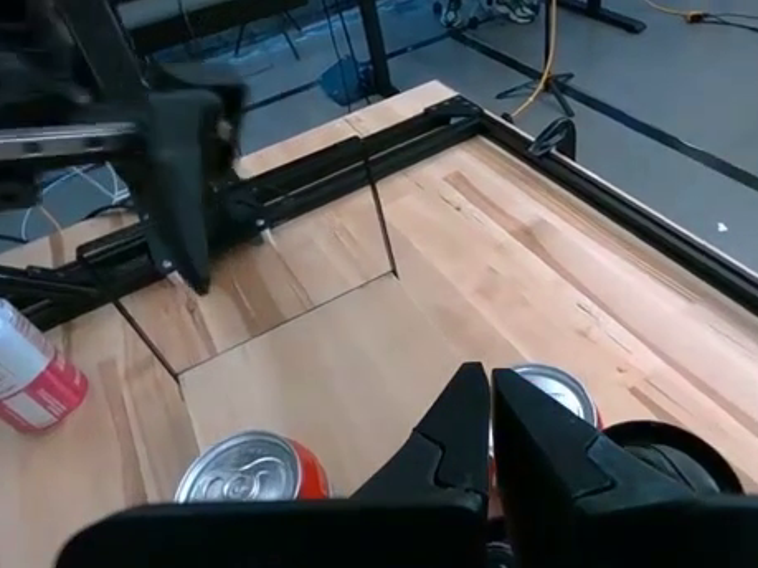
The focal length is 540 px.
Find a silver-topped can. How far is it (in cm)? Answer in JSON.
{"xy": [258, 466], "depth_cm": 23.1}
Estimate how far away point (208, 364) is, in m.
0.436
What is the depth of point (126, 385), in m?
0.490
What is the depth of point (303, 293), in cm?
54.9
